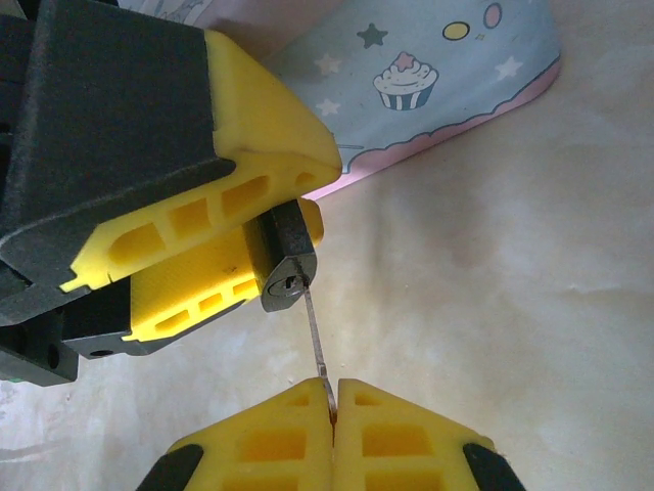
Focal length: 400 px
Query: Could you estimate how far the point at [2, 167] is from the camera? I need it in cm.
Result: around 7.3 cm
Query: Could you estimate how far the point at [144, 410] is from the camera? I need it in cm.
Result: around 19.0 cm
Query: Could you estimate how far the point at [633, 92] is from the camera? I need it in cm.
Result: around 9.8 cm
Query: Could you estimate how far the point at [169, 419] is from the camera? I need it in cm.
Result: around 17.5 cm
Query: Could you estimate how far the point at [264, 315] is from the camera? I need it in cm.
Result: around 15.8 cm
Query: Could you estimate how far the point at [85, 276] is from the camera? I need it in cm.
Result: around 7.8 cm
